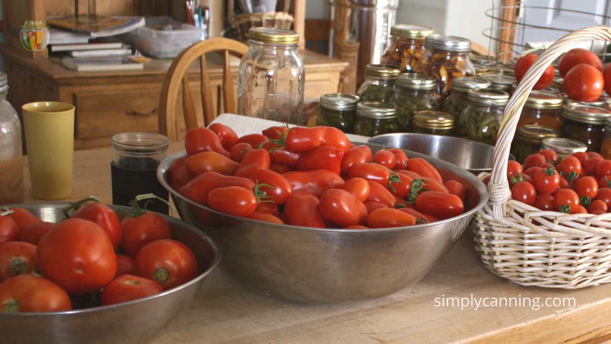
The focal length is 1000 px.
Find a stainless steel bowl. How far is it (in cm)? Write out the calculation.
Pixel: (328, 249)
Edges: (184, 220), (453, 244)
Span in the image = sqrt((453 - 184)^2 + (244 - 220)^2) = 270 px
True span ≈ 31.2 cm
Distance from the camera = focal length * true span / span in the image = 1000 * 31.2 / 270 = 115.6 cm
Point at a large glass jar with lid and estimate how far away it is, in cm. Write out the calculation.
Pixel: (272, 76)
Edges: (269, 27), (274, 119)
Span in the image = sqrt((274 - 269)^2 + (119 - 27)^2) = 92 px
True span ≈ 16.8 cm
Distance from the camera = focal length * true span / span in the image = 1000 * 16.8 / 92 = 182.6 cm
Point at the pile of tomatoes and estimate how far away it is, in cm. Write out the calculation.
Pixel: (310, 179)
Edges: (173, 162), (464, 196)
Span in the image = sqrt((464 - 173)^2 + (196 - 162)^2) = 293 px
True span ≈ 36.1 cm
Distance from the camera = focal length * true span / span in the image = 1000 * 36.1 / 293 = 123.2 cm
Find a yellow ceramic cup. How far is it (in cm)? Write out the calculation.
Pixel: (49, 148)
Edges: (47, 102), (52, 198)
Span in the image = sqrt((52 - 47)^2 + (198 - 102)^2) = 96 px
True span ≈ 13.9 cm
Distance from the camera = focal length * true span / span in the image = 1000 * 13.9 / 96 = 144.8 cm
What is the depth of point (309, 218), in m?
1.16
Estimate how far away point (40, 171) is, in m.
1.45
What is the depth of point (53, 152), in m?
1.43
